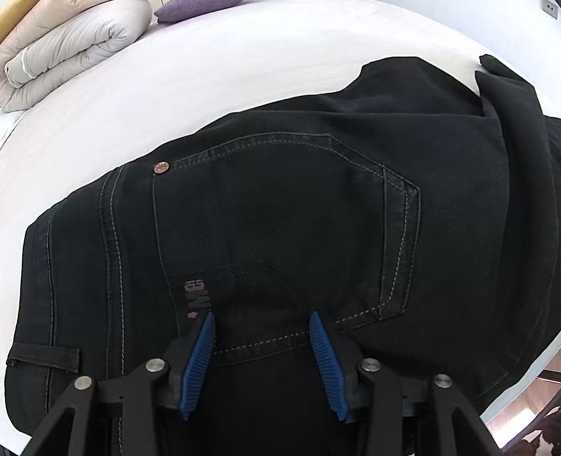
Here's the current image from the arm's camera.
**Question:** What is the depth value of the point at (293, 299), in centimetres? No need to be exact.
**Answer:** 13

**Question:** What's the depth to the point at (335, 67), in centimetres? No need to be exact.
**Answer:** 30

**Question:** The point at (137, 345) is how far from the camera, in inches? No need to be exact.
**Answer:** 5

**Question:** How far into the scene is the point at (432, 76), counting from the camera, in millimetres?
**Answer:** 229

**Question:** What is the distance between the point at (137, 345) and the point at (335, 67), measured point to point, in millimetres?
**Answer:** 376

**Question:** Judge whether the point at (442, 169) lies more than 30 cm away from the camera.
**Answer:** no

